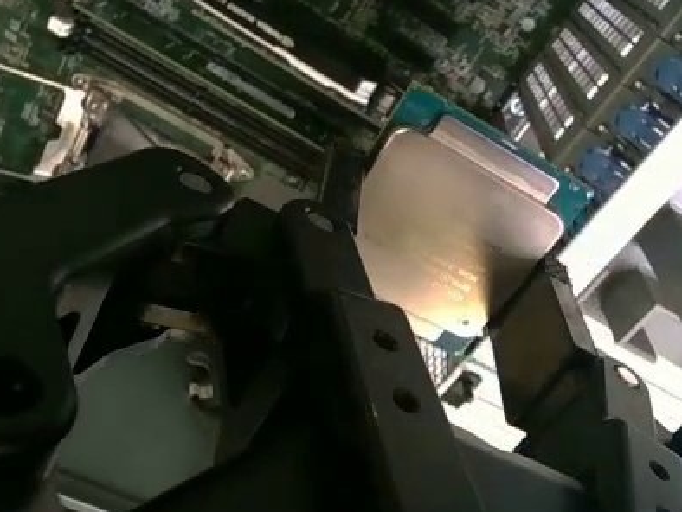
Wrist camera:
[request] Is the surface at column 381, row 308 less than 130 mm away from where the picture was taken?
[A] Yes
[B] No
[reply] [A]
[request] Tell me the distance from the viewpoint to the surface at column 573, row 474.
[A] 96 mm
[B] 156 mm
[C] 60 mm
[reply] [A]
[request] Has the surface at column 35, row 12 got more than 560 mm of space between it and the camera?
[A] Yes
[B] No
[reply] [B]
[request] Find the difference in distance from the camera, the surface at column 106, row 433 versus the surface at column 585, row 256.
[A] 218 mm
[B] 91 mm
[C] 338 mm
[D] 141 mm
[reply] [D]
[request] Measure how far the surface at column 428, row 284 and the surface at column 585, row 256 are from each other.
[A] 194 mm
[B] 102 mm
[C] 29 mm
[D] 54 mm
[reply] [B]
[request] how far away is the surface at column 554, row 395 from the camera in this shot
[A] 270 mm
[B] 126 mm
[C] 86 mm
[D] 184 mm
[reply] [B]
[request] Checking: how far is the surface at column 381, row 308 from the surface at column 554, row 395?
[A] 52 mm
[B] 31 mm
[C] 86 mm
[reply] [A]
